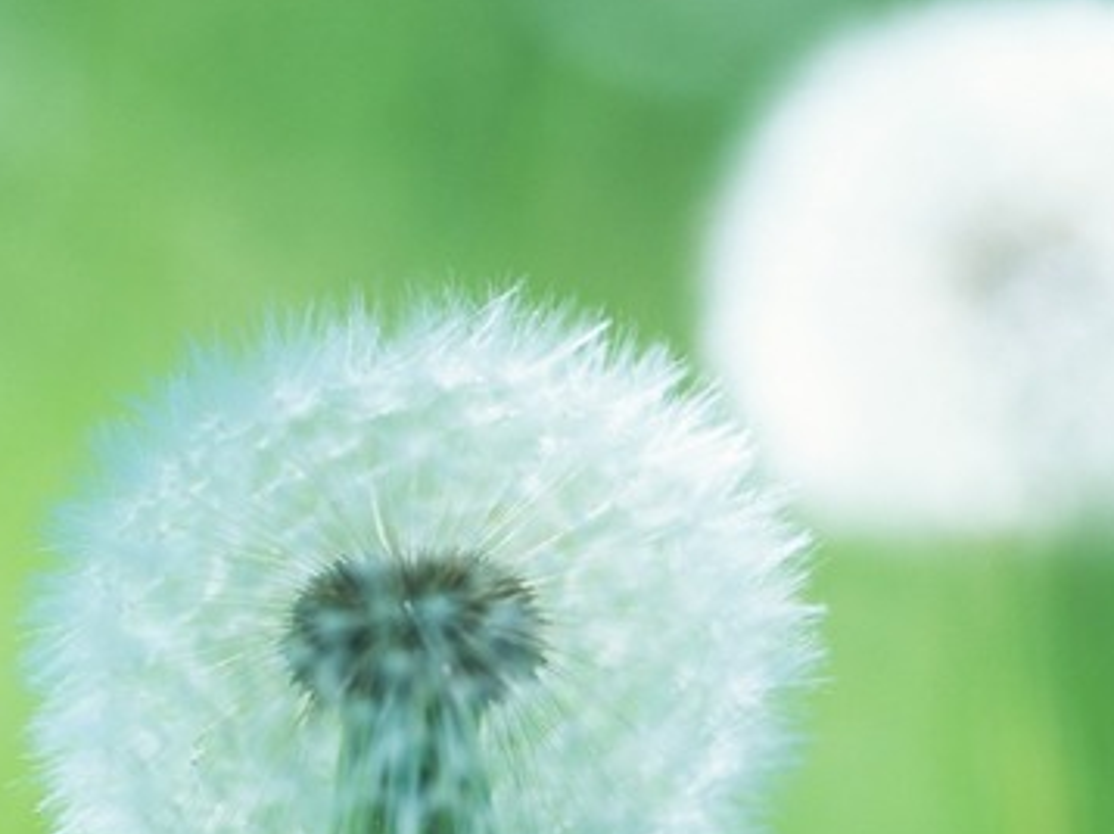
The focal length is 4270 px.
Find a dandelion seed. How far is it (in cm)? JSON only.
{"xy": [418, 645], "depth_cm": 22.7}
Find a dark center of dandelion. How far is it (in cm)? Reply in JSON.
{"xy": [412, 735], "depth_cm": 22.4}
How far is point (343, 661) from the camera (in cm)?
23.0
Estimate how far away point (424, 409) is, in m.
0.235
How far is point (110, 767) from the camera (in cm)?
23.6
